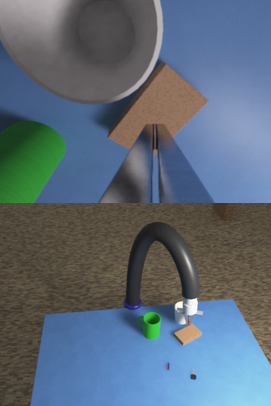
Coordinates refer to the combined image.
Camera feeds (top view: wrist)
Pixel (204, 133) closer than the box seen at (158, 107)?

no

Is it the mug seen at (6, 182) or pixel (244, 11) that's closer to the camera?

the mug seen at (6, 182)

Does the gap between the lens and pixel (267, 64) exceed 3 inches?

yes

